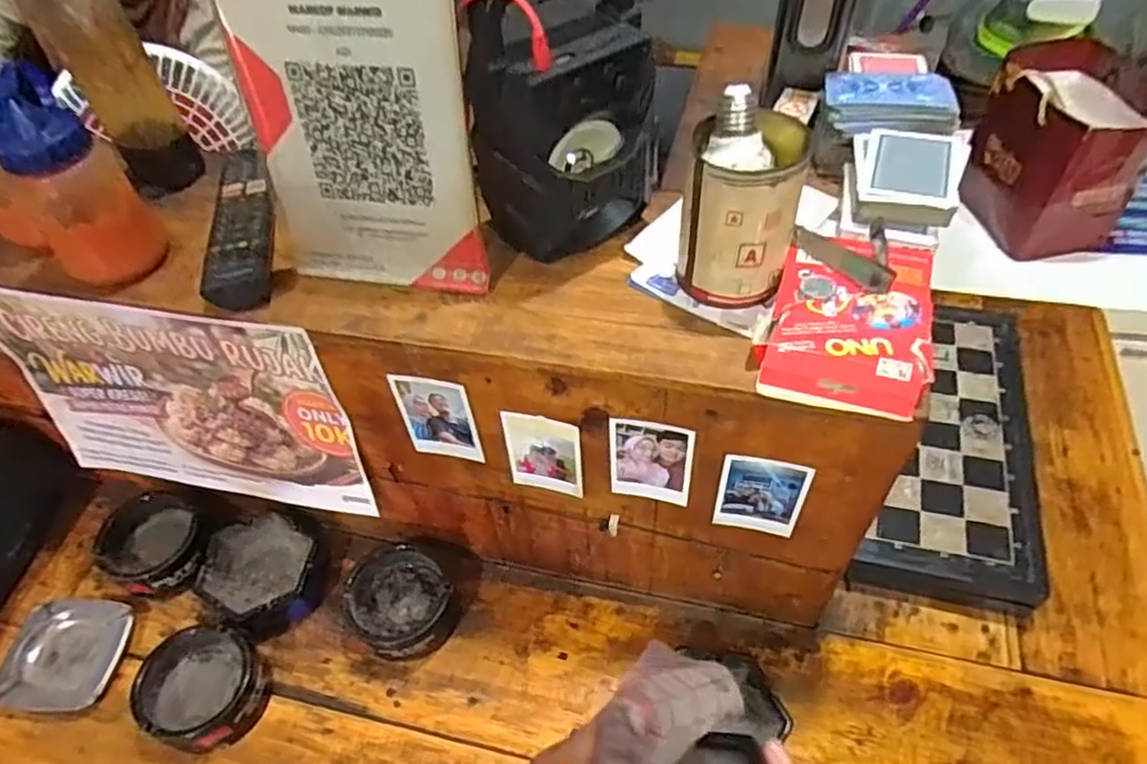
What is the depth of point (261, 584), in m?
0.682
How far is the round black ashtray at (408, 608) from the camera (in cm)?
67.0
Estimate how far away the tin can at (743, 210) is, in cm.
45.4
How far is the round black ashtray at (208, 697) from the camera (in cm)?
63.1
